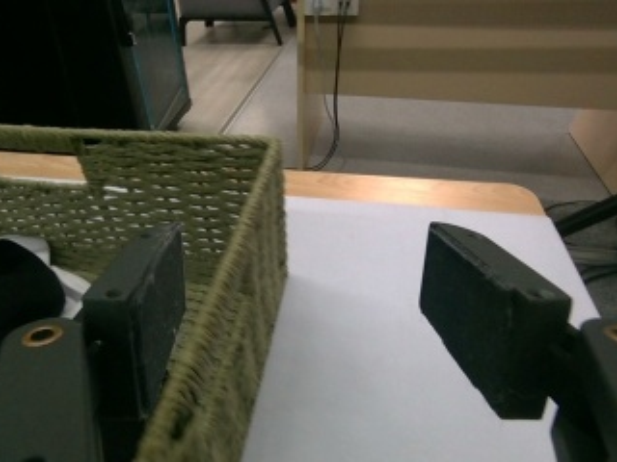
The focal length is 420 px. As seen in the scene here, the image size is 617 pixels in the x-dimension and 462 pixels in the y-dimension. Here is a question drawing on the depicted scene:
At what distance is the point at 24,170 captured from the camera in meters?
0.50

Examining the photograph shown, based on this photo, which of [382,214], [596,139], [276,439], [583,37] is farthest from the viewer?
[596,139]

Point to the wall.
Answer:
(249, 253)

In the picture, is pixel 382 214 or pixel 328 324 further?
pixel 382 214

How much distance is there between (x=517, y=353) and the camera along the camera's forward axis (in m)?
0.07

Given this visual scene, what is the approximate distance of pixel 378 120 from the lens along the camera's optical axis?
2.10 metres

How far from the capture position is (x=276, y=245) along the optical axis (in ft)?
0.89

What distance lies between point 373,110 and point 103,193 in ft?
6.67

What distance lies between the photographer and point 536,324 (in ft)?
0.24

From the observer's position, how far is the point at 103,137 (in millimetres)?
267

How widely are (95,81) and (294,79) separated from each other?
1329mm

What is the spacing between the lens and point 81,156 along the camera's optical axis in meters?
0.28

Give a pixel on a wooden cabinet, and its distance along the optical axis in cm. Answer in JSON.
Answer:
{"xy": [482, 58], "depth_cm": 137.0}

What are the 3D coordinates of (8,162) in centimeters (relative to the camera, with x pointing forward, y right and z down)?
(51.6, -39.5, -9.0)

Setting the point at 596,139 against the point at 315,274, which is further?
the point at 596,139

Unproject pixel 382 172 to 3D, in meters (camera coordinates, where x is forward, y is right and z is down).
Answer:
(1.725, 0.296, -0.237)

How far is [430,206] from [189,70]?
2675 millimetres

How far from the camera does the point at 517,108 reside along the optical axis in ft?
7.04

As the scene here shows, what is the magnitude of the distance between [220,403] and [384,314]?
154 mm
